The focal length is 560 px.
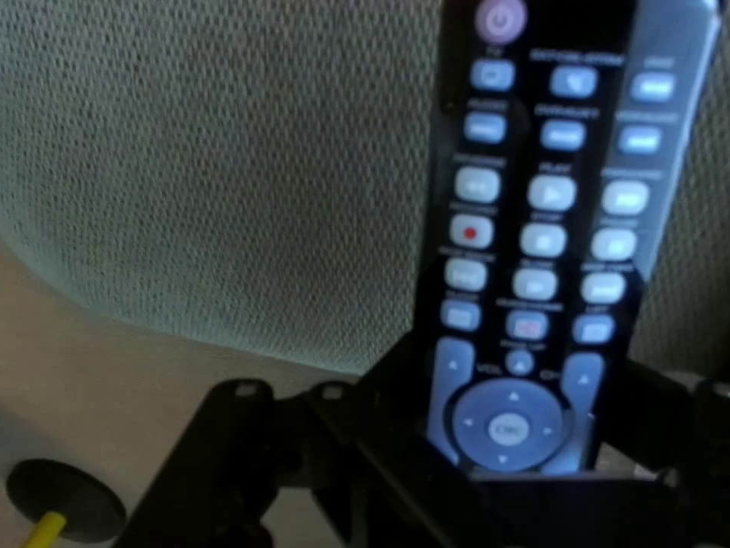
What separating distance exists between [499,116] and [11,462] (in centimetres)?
199.1

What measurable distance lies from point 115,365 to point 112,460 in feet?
1.265

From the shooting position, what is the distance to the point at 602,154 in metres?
0.108

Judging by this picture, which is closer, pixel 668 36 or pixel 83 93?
pixel 668 36

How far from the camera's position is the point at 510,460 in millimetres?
136

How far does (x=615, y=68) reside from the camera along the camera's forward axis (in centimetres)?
10.2

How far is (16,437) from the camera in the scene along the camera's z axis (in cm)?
160.6

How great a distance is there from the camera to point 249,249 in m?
0.206

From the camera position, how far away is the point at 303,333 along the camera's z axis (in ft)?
0.763

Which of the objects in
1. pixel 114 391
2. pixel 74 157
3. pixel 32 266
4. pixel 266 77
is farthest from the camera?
pixel 114 391

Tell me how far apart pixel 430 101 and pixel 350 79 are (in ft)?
0.083

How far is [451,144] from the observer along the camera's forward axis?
0.368 ft

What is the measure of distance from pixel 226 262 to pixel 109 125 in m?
0.061

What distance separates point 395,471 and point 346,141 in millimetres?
118

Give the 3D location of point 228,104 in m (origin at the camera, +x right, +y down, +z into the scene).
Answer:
(-0.044, -0.055, 0.182)

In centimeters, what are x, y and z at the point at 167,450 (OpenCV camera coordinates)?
(-52.4, 47.1, 150.4)

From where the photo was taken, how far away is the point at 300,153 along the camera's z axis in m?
0.184

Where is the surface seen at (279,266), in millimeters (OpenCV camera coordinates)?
(-32, -3, 208)

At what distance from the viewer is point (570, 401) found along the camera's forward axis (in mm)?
130

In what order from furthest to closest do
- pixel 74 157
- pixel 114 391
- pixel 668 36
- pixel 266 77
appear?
pixel 114 391
pixel 74 157
pixel 266 77
pixel 668 36

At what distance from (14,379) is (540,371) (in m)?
1.650

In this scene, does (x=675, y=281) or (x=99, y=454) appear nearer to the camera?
(x=675, y=281)

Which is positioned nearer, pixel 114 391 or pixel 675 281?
pixel 675 281
